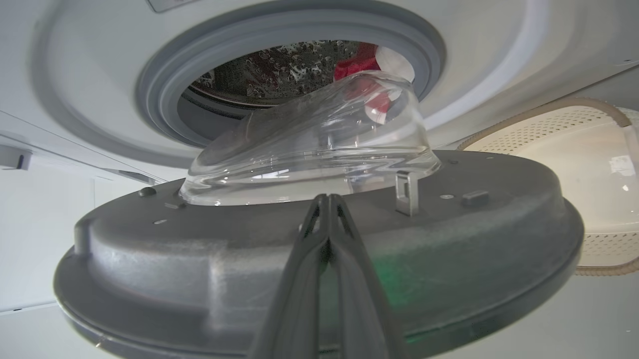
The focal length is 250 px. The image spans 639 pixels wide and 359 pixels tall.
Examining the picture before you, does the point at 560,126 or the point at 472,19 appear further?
the point at 560,126

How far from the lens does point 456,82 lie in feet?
0.797

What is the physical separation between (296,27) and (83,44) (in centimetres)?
14.1

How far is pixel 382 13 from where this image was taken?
152 mm

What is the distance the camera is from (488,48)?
0.627 ft

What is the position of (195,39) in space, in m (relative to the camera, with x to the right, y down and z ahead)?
(-0.080, -0.102, 0.159)

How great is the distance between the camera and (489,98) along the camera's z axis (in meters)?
0.279

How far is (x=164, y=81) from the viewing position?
0.652 ft

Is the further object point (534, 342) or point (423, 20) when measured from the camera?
point (534, 342)

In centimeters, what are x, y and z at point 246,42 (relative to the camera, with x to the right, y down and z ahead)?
(-4.7, -9.9, 15.8)

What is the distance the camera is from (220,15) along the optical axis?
143 mm

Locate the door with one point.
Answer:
(199,259)

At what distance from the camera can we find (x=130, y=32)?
0.494 ft

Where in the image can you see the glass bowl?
(319, 149)

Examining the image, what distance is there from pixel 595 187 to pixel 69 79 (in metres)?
0.657

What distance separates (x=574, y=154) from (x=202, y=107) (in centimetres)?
53.8

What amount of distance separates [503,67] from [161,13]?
268 mm

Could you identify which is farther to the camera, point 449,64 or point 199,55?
point 449,64

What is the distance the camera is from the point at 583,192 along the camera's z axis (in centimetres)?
38.3
